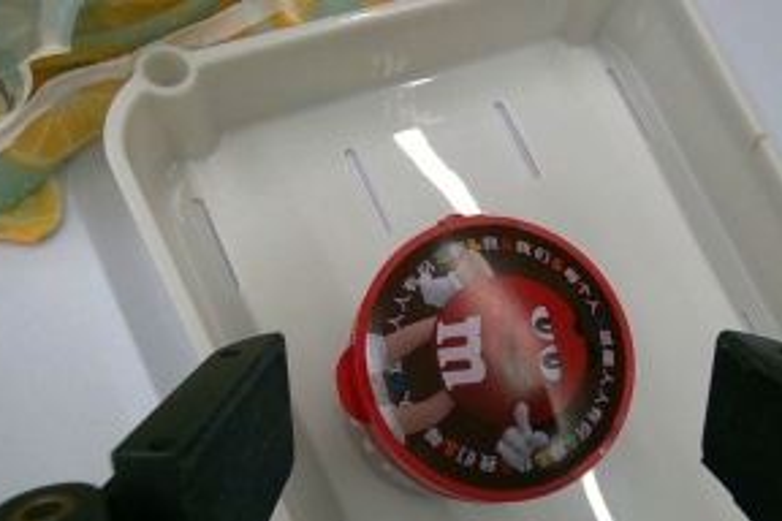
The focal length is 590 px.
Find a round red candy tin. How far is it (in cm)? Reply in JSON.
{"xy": [484, 370], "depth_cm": 12.6}
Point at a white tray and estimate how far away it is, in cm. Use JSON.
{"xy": [574, 109], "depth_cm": 24.1}
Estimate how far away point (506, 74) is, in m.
0.237
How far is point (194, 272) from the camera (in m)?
0.191
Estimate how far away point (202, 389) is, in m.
0.079
